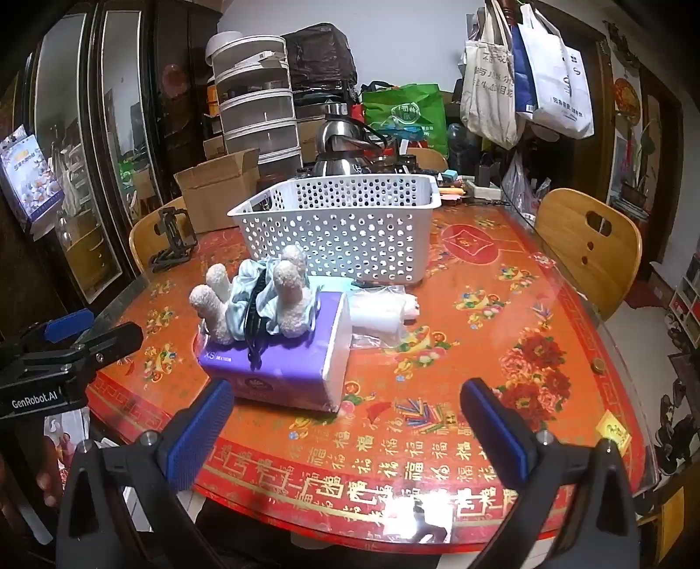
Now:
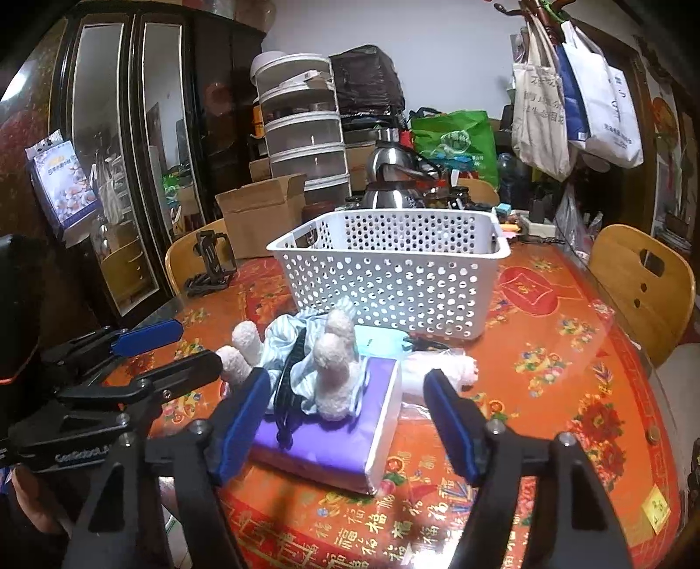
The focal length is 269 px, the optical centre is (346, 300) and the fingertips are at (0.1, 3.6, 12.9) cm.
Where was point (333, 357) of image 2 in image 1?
[288, 276]
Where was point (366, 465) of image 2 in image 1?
[323, 371]
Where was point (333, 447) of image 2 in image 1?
[294, 361]
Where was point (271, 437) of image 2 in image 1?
[243, 362]
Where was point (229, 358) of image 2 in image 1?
[202, 293]
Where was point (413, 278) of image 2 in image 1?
[357, 229]
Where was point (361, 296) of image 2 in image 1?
[312, 249]
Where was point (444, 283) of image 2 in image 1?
[384, 232]
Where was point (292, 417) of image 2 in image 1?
[260, 341]
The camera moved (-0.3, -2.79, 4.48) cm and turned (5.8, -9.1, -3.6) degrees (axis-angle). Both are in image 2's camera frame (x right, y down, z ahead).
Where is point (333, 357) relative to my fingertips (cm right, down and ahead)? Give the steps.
In image 1: (288, 276)
Lens distortion: small
Corrected for the turn = (288, 276) rotated by (-5.8, 9.1, 3.6) degrees = (332, 301)
Disparity in y = 301 - 357 = -56 px
Pixels from centre = 301 - 300 = 1 px
Depth = (focal length * move down - pixels from centre * move ahead) / disparity = (269 * (-2.79) - 1 * 4.48) / (-56) = (-750.51 - 4.48) / (-56) = -754.99 / (-56) = 13.5 cm
Right of the camera = (x - centre x) * depth / focal length = (333 - 346) * 13.5 / 269 = -0.7 cm
Down from the camera = (y - centre y) * depth / focal length = (357 - 300) * 13.5 / 269 = 2.9 cm
From the fingertips = (right, down, depth) - fingertips = (-0.7, 2.9, 13.5) - (0.1, 3.6, 12.9) = (-0.8, -0.7, 0.6) cm
If I closed now, would that point be between the fingertips? maybe
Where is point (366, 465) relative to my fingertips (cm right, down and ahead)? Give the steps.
In image 1: (323, 371)
Lens distortion: too large to triangulate
Depth ~ 13.8 cm
Right of the camera ~ 1.2 cm
Down from the camera ~ 9.8 cm
From the fingertips = (right, down, depth) - fingertips = (1.2, 9.8, 13.8) - (0.1, 3.6, 12.9) = (1.1, 6.2, 0.9) cm
If I closed now, would that point be between the fingertips? no
